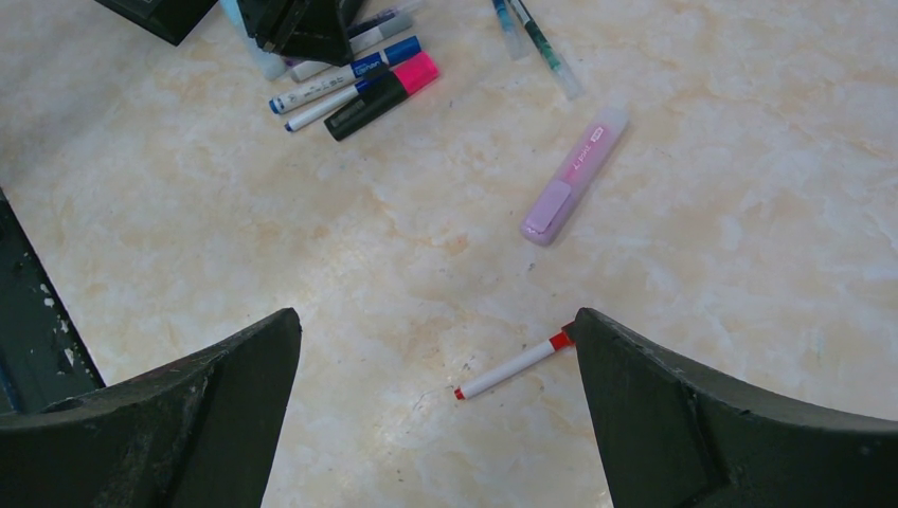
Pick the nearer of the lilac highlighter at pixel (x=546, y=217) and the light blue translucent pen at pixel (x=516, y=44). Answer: The lilac highlighter
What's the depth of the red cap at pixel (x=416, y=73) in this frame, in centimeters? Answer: About 38.3 cm
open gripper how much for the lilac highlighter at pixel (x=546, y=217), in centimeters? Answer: About 2.4 cm
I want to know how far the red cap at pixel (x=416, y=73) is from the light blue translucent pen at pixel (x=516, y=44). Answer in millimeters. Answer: About 89 mm
